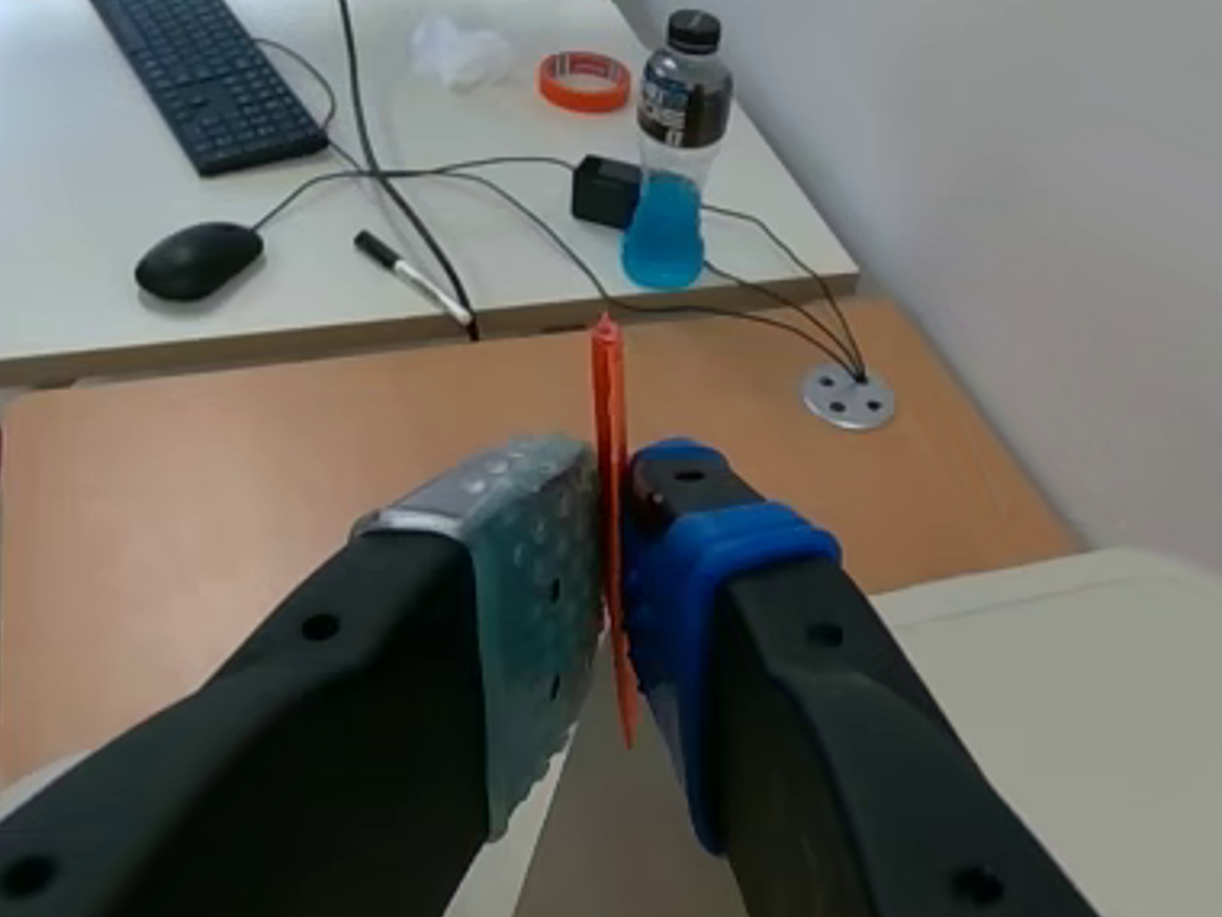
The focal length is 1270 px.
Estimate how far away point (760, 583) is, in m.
0.100
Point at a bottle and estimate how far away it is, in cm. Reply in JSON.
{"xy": [689, 88], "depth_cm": 92.0}
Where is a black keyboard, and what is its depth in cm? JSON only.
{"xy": [233, 111], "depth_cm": 111.3}
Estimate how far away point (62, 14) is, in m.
1.216
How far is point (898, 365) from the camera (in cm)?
102.6
